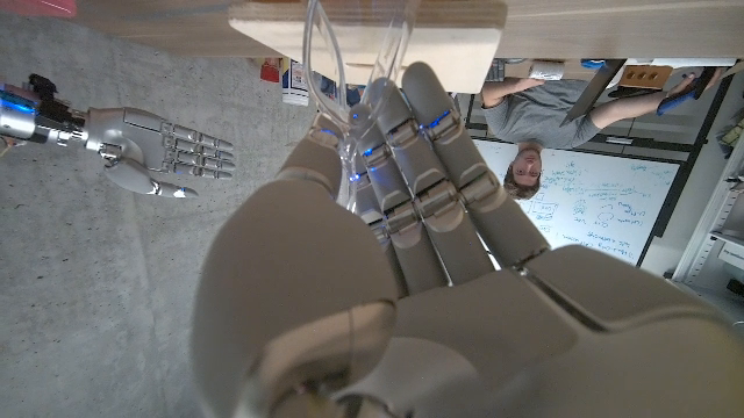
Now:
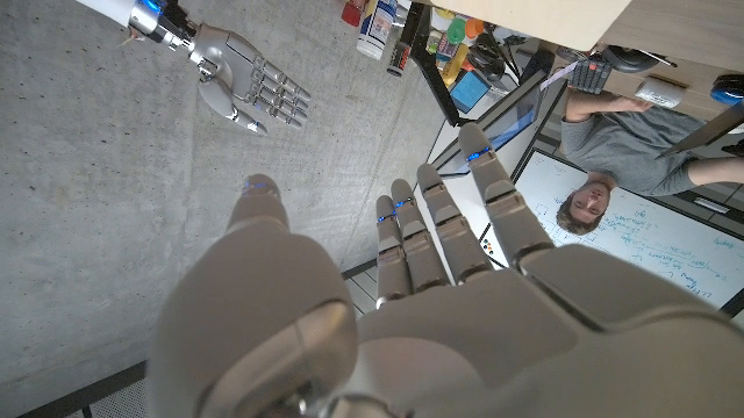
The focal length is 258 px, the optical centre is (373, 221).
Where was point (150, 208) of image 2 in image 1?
[110, 326]
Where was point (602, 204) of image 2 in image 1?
[538, 166]
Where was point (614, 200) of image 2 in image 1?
[546, 159]
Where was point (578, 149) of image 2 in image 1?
[503, 127]
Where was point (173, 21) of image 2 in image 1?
moved
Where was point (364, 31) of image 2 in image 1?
[286, 86]
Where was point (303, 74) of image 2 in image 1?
[239, 140]
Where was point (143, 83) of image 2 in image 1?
[71, 203]
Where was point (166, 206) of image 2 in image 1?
[128, 316]
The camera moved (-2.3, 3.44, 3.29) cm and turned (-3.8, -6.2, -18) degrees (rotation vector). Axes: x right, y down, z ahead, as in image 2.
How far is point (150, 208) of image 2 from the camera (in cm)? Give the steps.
In image 1: (110, 326)
Lens distortion: small, but non-square pixels can throw off triangulation
Depth ≈ 90.9 cm
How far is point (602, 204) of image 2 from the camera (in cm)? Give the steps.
In image 1: (538, 166)
Lens distortion: small
Without the rotation = (538, 166) rotated by (3.8, 6.2, 18) degrees = (595, 207)
Parallax in x = 595 - 602 = -7 px, too small to triangulate
Depth ≈ 131.9 cm
